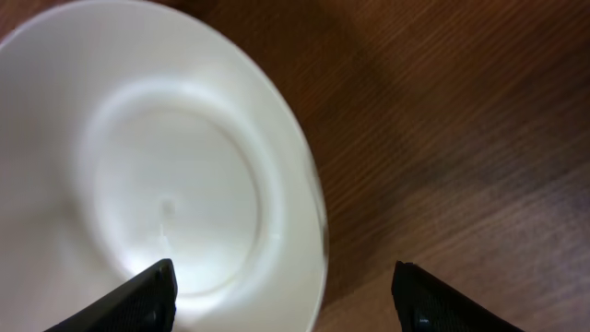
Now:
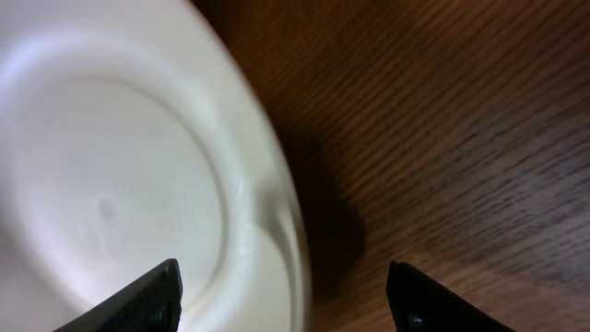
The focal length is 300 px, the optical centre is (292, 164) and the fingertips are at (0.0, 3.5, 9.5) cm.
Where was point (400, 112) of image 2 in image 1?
[384, 137]
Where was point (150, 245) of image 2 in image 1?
[197, 239]
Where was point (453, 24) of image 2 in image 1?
[417, 81]
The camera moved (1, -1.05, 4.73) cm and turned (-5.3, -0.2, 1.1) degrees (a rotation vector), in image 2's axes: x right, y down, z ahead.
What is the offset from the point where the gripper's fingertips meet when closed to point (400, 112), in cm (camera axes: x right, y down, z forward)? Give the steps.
In image 1: (384, 137)
Lens distortion: small
Corrected for the turn = (384, 137) rotated by (5.3, 0.2, -1.1) degrees = (386, 107)
Shift in x = 386 − 400 = -14 px
Pixels from centre = 386 − 292 = 94 px
Depth = (focal length × move right − pixels from centre × move ahead) / shift = (300 × 1 − 94 × 4.73) / (-14) = (300 − 444.62) / (-14) = -144.62 / (-14) = 10.3 cm
Right of the camera = (x − centre x) × depth / focal length = (400 − 292) × 10.3 / 300 = 3.7 cm
Down from the camera = (y − centre y) × depth / focal length = (112 − 164) × 10.3 / 300 = -1.8 cm
From the fingertips = (right, down, depth) − fingertips = (3.7, -1.8, 10.3) − (0.0, 3.5, 9.5) = (3.7, -5.3, 0.8) cm
Between the fingers? no
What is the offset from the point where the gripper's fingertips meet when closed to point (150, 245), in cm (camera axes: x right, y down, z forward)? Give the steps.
In image 1: (197, 239)
Lens distortion: small
Corrected for the turn = (197, 239) rotated by (5.3, 0.2, -1.1) degrees = (201, 212)
Shift in x = 201 − 150 = 51 px
Pixels from centre = 201 − 292 = -91 px
Depth = (focal length × move right − pixels from centre × move ahead) / shift = (300 × 1 − (-91) × 4.73) / 51 = (300 − (-430.43)) / 51 = 730.43 / 51 = 14.3 cm
Right of the camera = (x − centre x) × depth / focal length = (150 − 292) × 14.3 / 300 = -6.8 cm
Down from the camera = (y − centre y) × depth / focal length = (245 − 164) × 14.3 / 300 = 3.9 cm
From the fingertips = (right, down, depth) − fingertips = (-6.8, 3.9, 14.3) − (0.0, 3.5, 9.5) = (-6.8, 0.4, 4.8) cm
Between the fingers? no
